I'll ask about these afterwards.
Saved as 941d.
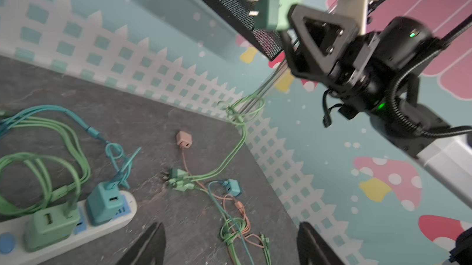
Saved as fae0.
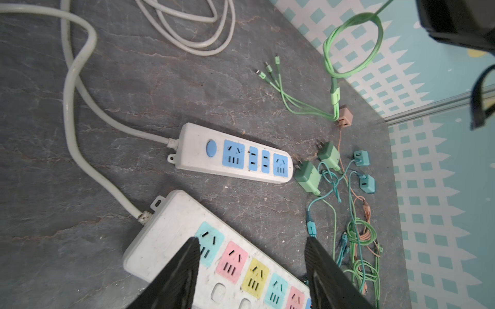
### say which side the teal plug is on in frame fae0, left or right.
Right

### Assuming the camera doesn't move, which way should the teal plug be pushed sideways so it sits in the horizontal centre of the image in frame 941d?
Right

